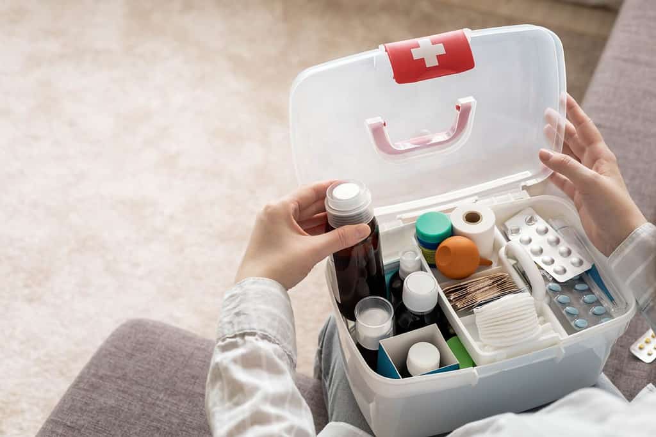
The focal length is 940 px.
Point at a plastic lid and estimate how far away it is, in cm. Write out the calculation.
Location: (431, 109)
Edge pixels: (291, 143), (561, 102)
Apparent size = √((561 − 291)² + (143 − 102)²) = 273 px
Actual size ≈ 29.2 cm
Depth = focal length × actual size ÷ apparent size = 940 × 29.2 ÷ 273 = 100.5 cm
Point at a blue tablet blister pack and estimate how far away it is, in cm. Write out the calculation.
Location: (578, 300)
Edge pixels: (541, 272), (610, 319)
Apparent size = √((610 − 541)² + (319 − 272)²) = 83 px
Actual size ≈ 8.4 cm
Depth = focal length × actual size ÷ apparent size = 940 × 8.4 ÷ 83 = 95.1 cm
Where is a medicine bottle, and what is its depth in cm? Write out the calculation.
Location: (358, 256)
Edge pixels: (349, 180), (354, 319)
Apparent size = √((354 − 349)² + (319 − 180)²) = 139 px
Actual size ≈ 13.6 cm
Depth = focal length × actual size ÷ apparent size = 940 × 13.6 ÷ 139 = 92.0 cm
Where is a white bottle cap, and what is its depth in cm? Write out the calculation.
Location: (373, 321)
Edge pixels: (369, 349), (377, 296)
Apparent size = √((377 − 369)² + (349 − 296)²) = 54 px
Actual size ≈ 5.2 cm
Depth = focal length × actual size ÷ apparent size = 940 × 5.2 ÷ 54 = 90.5 cm
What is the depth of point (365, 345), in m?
0.903
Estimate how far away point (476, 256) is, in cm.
94.4
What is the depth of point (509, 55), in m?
0.999
